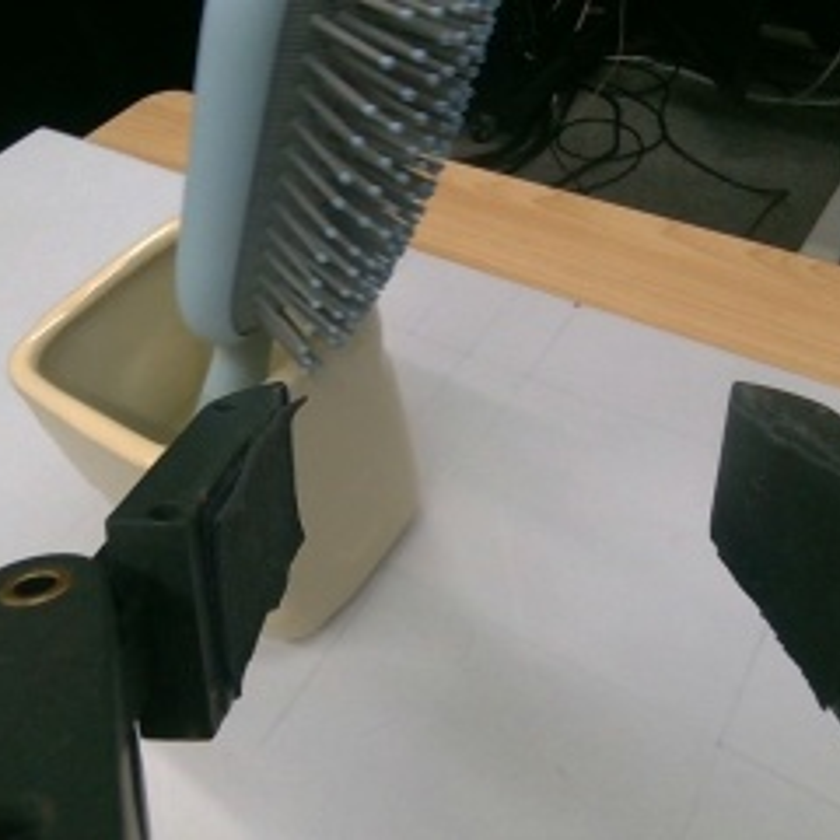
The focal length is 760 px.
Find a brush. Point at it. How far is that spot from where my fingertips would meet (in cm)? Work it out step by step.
Where the fingertips would meet: at (506, 478), depth ≈ 11.2 cm
Brush: at (330, 78), depth ≈ 12.9 cm
Forward = object depth - fingertip depth = 12.9 - 11.2 = 1.7 cm
Right of the fingertips ≈ -2.9 cm
Down from the fingertips ≈ -6.7 cm
Distance = √(forward² + right² + down²) = √(1.7² + (-2.9)² + (-6.7)²) = 7.5 cm
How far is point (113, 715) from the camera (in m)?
0.055
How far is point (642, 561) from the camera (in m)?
0.260
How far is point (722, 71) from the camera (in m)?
1.594
